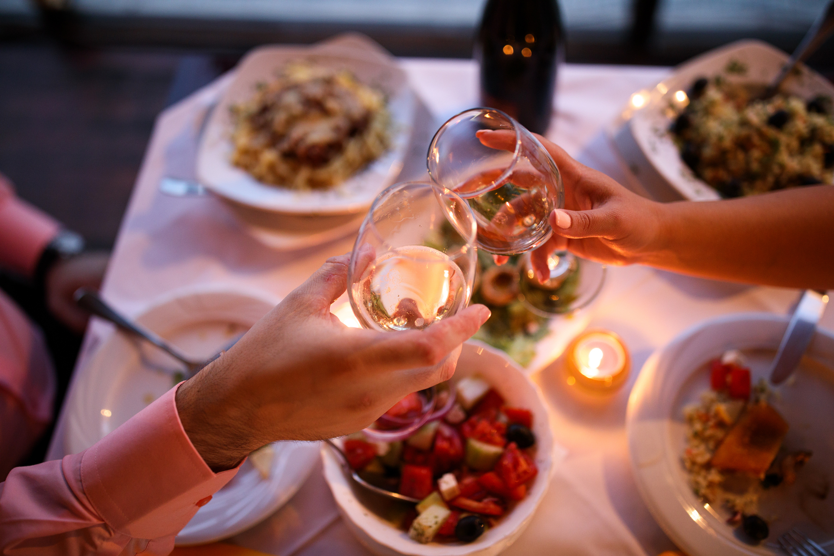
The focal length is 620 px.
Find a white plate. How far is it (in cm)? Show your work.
Position in the image: (143, 383)
Edges: (136, 316), (261, 518)
Size in the image = sqrt((261 - 136)^2 + (518 - 316)^2) = 238 px
True size: about 23.0 cm
Distance from the camera = focal length * true size / size in the image = 620 * 23.0 / 238 = 59.9 cm
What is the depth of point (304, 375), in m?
0.387
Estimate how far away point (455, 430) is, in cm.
52.0
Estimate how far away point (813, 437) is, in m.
0.531
